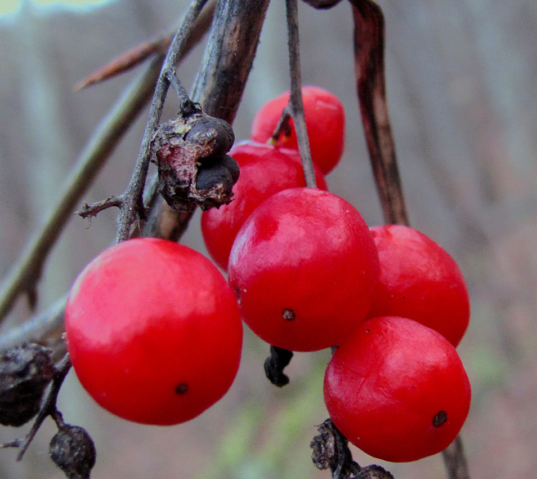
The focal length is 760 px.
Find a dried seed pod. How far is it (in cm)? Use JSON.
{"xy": [188, 157], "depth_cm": 3.6}
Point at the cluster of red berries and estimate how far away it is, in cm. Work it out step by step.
Pixel: (285, 301)
Endpoints: (74, 287), (468, 318)
Size in the image = √((468 − 74)² + (318 − 287)²) = 395 px
Physical size ≈ 2.0 cm
Depth = focal length × physical size / size in the image = 760 × 2.0 / 395 = 3.8 cm
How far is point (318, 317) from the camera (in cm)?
3.9
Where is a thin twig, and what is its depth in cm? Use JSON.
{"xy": [47, 403], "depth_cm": 3.7}
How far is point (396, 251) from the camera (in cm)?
4.6
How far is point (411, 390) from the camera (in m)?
0.04
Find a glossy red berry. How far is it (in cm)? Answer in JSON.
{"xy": [153, 331], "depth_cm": 3.4}
